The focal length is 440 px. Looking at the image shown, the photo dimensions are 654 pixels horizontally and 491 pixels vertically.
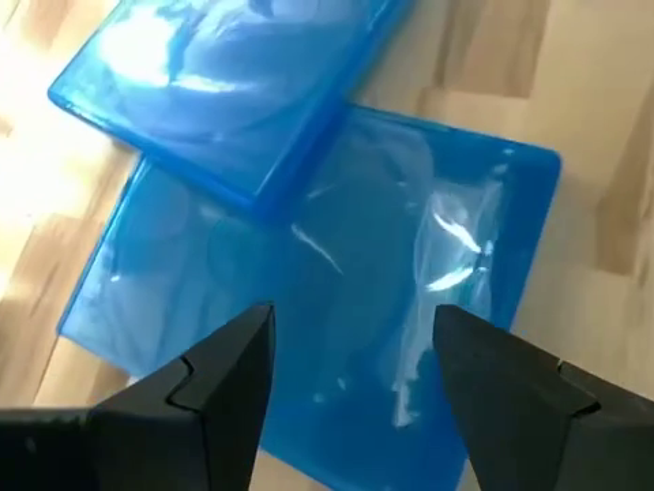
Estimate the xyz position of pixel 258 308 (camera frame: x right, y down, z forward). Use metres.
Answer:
(-0.016, 0.014, 0.100)

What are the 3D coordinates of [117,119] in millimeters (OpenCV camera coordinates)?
(-92, -55, 192)

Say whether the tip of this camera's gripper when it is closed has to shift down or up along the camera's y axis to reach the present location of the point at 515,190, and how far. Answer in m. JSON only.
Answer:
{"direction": "up", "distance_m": 0.040}

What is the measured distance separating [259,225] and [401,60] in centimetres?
9.7

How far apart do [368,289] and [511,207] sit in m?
0.060

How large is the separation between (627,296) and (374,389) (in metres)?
0.090

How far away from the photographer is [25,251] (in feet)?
0.717

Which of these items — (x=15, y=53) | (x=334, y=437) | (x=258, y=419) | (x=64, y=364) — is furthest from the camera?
(x=15, y=53)

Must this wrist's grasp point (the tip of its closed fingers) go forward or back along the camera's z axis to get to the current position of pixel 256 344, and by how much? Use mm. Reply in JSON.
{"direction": "back", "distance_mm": 26}

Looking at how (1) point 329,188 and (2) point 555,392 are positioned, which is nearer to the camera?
(2) point 555,392

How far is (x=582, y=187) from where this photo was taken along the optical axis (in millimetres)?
161

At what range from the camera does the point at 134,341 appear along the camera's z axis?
180mm

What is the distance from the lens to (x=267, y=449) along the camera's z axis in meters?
0.159

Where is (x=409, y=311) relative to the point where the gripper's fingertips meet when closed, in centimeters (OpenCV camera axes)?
(2.0, 0.4, 4.9)

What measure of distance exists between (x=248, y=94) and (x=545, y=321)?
0.472 ft

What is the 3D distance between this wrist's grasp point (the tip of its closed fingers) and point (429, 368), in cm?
5.4

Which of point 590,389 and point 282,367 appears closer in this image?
point 590,389

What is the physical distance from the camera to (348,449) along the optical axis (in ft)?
0.496

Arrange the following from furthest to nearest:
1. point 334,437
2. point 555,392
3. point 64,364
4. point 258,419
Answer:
1. point 64,364
2. point 334,437
3. point 258,419
4. point 555,392

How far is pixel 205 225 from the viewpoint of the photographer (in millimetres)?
188

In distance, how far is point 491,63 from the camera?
0.185 metres

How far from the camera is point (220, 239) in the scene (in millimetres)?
184

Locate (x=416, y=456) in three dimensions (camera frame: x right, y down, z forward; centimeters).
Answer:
(2.9, 7.0, 14.5)

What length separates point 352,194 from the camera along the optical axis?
0.177 metres

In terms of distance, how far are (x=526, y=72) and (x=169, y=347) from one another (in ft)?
0.599

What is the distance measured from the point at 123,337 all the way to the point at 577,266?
17.7cm

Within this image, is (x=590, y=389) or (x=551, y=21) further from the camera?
(x=551, y=21)
